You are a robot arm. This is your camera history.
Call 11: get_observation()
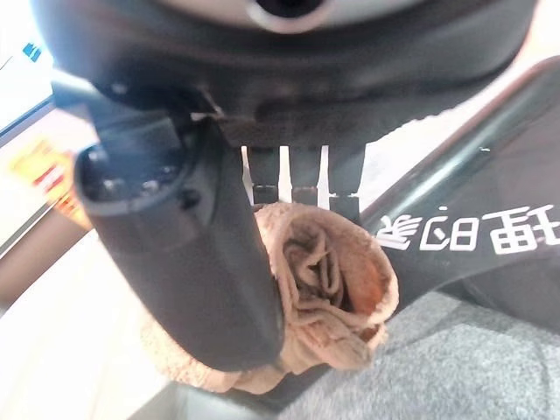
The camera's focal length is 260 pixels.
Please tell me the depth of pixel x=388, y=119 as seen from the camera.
59 mm.
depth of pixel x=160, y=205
47 mm.
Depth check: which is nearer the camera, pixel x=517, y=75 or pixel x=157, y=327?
Pixel x=157, y=327.
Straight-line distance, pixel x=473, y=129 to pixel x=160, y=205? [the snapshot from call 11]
207 mm.
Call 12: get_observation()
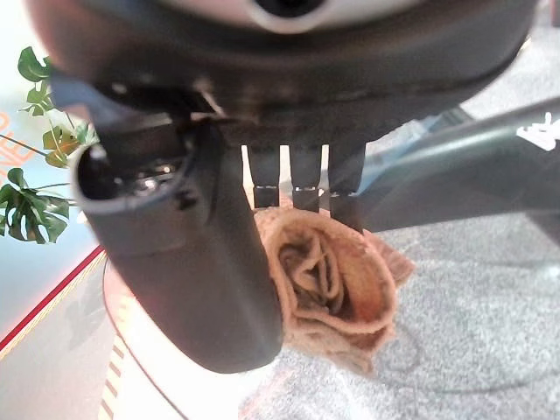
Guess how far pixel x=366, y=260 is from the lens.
91 mm.
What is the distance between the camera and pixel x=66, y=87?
46 mm.
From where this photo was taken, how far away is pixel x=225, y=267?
60 mm.
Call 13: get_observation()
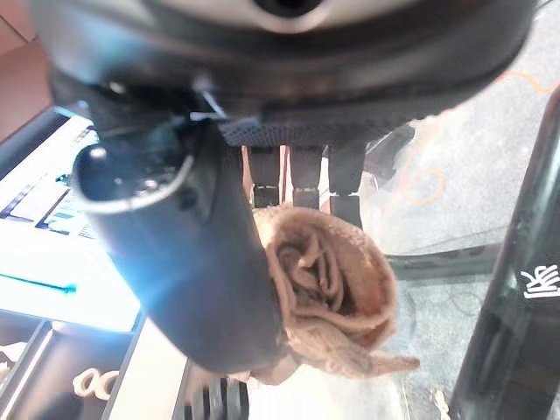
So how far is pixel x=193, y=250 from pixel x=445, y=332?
766 mm.
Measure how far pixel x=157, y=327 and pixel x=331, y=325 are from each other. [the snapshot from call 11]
75 mm.
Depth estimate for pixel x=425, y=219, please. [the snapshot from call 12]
199 mm.
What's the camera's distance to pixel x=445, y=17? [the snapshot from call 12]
40 mm.
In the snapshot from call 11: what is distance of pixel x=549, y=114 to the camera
166 mm.
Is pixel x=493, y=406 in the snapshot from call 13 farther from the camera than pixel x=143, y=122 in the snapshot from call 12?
Yes.
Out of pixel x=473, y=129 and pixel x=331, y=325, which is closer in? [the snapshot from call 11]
Pixel x=331, y=325.
